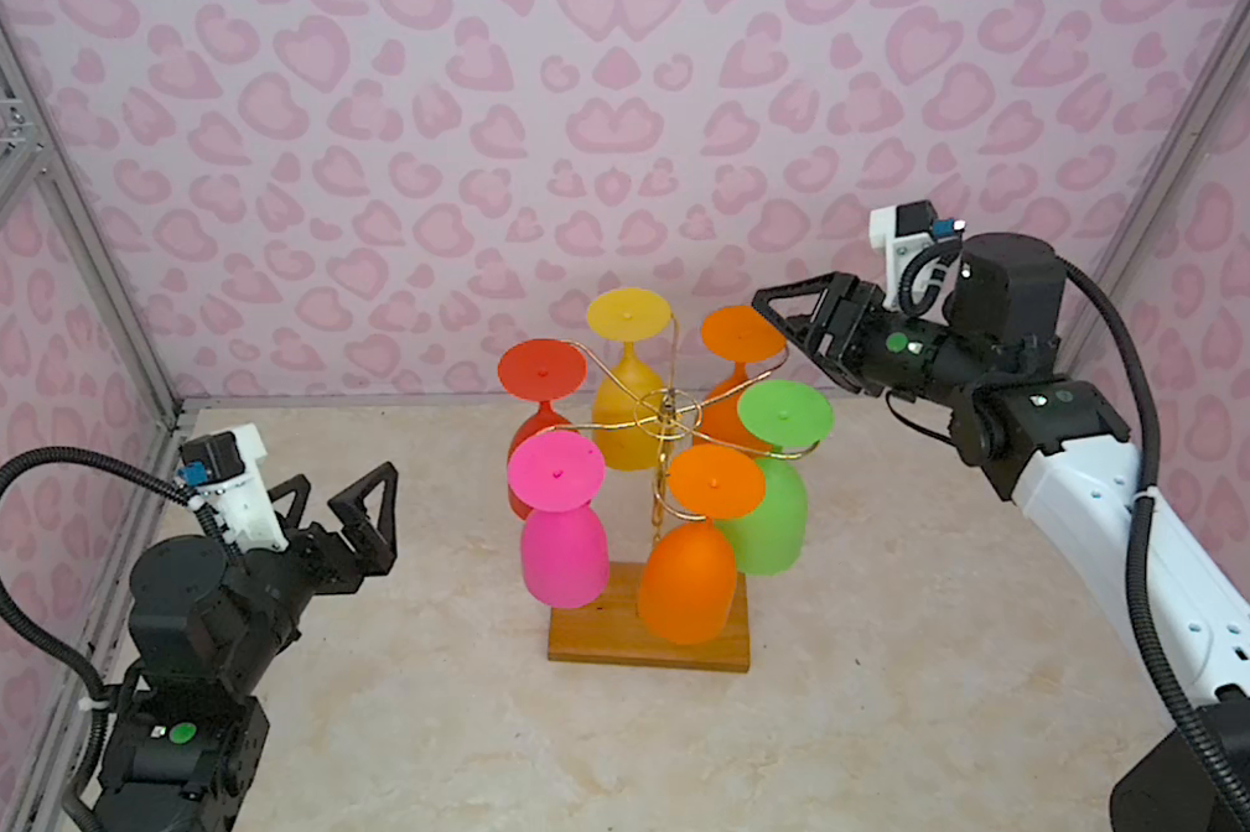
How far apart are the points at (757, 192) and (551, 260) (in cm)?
24.8
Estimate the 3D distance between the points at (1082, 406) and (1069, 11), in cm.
52.9
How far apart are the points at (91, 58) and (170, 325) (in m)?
0.337
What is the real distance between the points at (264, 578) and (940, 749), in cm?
67.8
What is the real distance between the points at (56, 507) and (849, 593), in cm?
89.0
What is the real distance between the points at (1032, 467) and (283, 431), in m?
0.912
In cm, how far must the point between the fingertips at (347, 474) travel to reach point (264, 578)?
12.9
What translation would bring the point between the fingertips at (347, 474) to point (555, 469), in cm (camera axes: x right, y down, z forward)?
16.7, -0.4, -1.7
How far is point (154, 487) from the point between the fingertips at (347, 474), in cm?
16.9
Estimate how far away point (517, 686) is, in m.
0.967
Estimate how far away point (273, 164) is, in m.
1.003
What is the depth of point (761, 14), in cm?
89.8
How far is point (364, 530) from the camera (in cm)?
65.6
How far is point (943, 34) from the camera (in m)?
0.912
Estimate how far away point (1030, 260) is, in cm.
60.5
